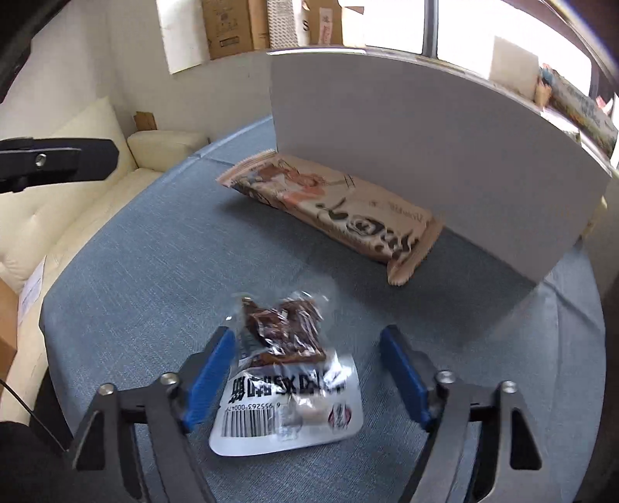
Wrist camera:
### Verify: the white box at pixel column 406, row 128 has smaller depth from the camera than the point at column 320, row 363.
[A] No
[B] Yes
A

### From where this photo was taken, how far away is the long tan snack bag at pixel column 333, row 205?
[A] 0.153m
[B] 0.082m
A

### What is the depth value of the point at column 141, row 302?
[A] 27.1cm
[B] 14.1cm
B

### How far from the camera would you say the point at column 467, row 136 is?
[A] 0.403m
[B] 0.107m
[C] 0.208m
B

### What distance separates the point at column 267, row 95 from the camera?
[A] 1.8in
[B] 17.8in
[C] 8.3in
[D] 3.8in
B

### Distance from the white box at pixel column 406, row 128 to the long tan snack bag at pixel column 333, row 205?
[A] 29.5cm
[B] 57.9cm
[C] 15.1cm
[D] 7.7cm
D

